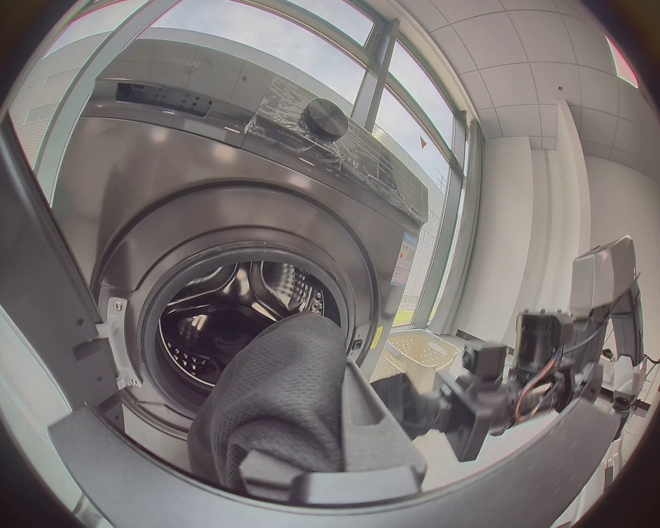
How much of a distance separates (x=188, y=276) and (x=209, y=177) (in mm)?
109

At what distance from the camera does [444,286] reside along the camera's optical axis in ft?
5.719

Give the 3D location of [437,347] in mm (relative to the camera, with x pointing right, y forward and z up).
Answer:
(556, 789, -438)

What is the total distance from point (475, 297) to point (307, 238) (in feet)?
7.134

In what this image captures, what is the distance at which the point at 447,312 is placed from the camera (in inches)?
65.82

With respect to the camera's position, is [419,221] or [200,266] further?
[419,221]

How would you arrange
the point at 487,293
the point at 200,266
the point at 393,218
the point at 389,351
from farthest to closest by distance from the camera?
the point at 487,293
the point at 389,351
the point at 393,218
the point at 200,266

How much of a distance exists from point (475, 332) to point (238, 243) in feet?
7.668

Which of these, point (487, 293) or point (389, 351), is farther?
point (487, 293)

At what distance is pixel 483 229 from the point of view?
1609 millimetres

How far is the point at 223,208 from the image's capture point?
0.173 metres

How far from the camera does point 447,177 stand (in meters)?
1.638

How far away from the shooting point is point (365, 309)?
1.113ft

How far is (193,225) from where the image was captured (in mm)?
160

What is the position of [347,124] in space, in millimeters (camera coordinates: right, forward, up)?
(24, 203, 186)

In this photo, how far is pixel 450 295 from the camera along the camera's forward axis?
1679 millimetres

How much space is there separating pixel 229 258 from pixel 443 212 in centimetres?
209.4
